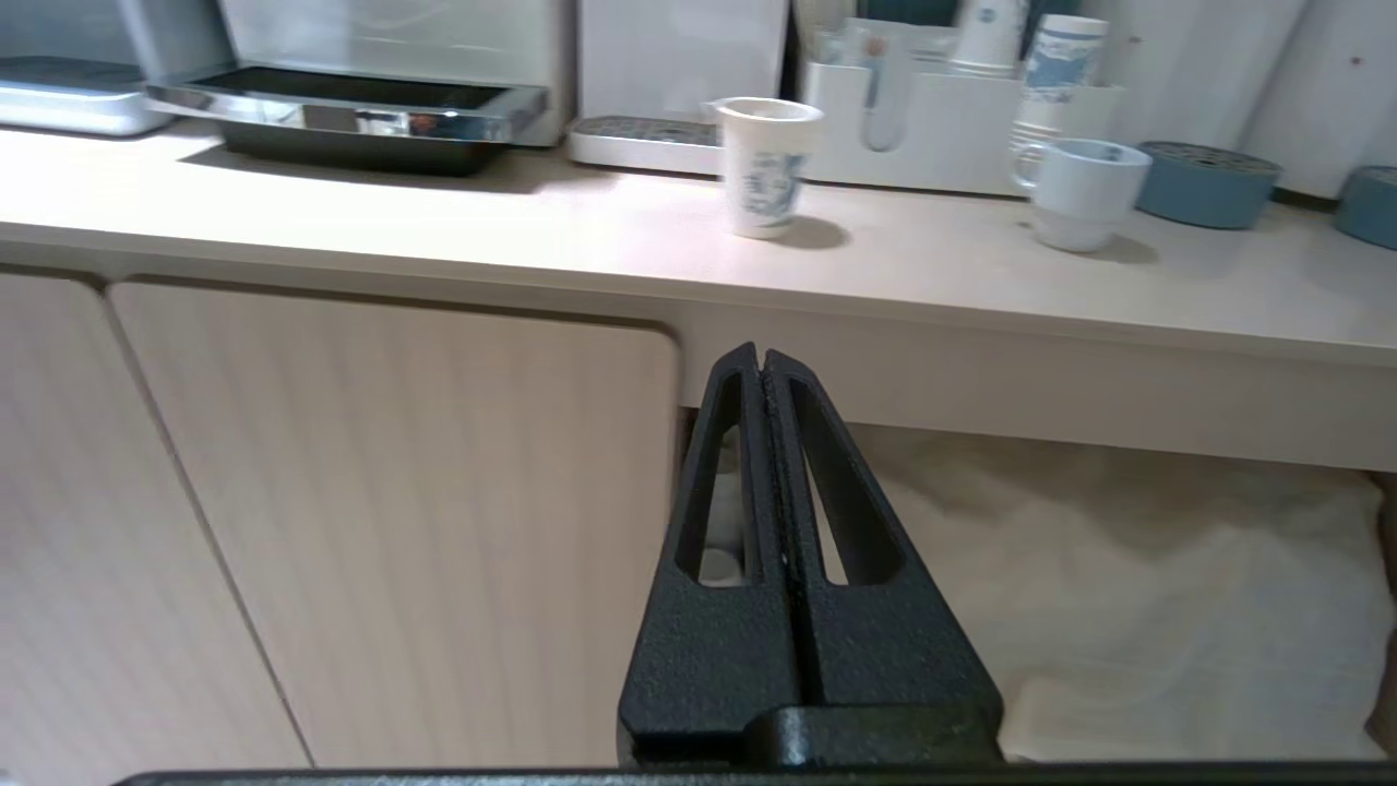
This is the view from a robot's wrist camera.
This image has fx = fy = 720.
> Next, the distance between the cup at (1084, 187) and the white cloth at (1161, 580). Tell me briefly.
Somewhere around 43.8 centimeters.
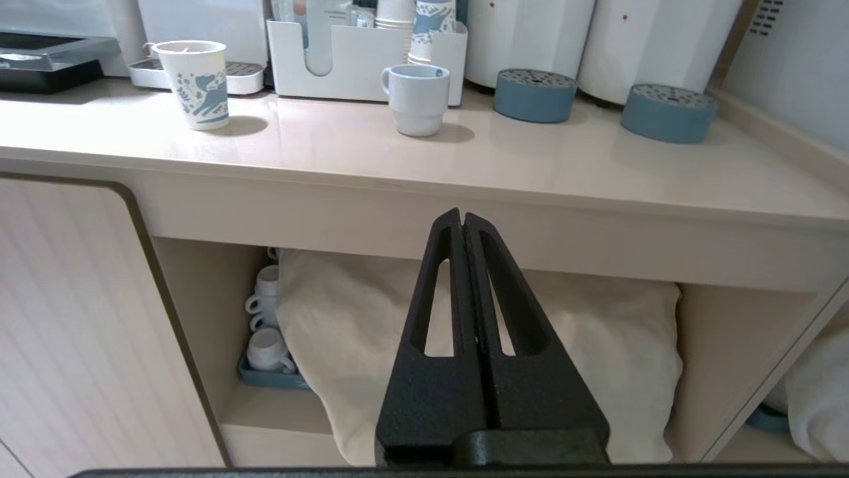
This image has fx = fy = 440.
> Next, the distance between the white cloth at (346, 293) and the cup at (416, 83). Tell me briefly.
Somewhere around 38.8 centimeters.
